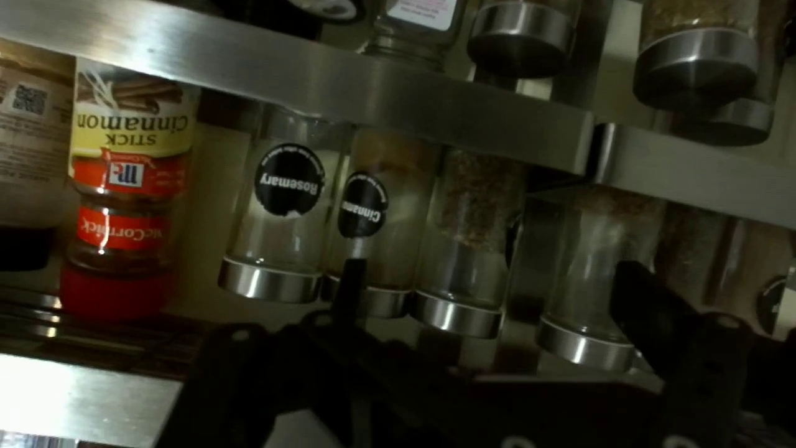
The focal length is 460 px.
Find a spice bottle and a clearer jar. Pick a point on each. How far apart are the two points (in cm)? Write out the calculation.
Spice bottle: pixel (275, 251), depth ≈ 19.2 cm
Clearer jar: pixel (479, 191), depth ≈ 21.0 cm
Gap across the image ≈ 9.3 cm
Depth gap = 21.0 − 19.2 = 1.8 cm
Total distance = √(gap across the image² + depth gap²) = √(9.3² + 1.8²) = 9.5 cm
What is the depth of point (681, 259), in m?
0.22
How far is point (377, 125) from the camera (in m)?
0.16
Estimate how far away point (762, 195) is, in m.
0.18
